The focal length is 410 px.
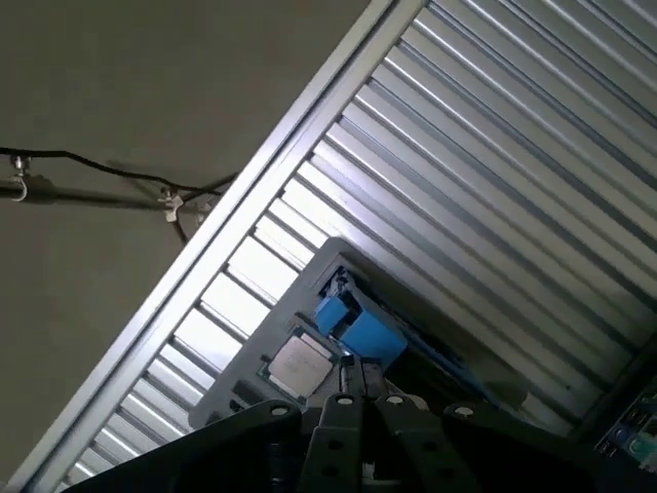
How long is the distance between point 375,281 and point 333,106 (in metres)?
0.151

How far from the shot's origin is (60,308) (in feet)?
3.880

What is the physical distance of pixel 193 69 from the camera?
1108 millimetres

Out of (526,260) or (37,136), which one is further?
(37,136)

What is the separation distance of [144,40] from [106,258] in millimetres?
621

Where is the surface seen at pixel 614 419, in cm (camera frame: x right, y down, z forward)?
(23.5, 13.7, 33.0)

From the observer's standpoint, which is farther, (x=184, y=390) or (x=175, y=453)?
(x=184, y=390)

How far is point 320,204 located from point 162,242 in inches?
37.21

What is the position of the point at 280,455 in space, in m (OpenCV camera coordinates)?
(-0.011, 0.050, 0.098)

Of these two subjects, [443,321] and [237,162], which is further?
[237,162]

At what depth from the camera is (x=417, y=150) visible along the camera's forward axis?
34.2 centimetres

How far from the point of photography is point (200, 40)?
110.5cm

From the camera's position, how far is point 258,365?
0.336m

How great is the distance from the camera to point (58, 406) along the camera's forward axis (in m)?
1.190

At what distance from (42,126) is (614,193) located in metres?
1.343

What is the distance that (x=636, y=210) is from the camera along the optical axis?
33.6 cm

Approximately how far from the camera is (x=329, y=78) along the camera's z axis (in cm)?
33.9

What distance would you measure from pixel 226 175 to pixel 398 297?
2.864ft

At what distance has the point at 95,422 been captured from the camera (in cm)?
35.3

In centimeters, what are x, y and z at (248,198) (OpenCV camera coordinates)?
(-6.7, -4.5, 34.4)

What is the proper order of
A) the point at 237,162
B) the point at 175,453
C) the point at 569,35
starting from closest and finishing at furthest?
1. the point at 175,453
2. the point at 569,35
3. the point at 237,162

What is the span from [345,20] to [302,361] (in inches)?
41.24

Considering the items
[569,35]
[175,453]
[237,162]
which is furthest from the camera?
[237,162]
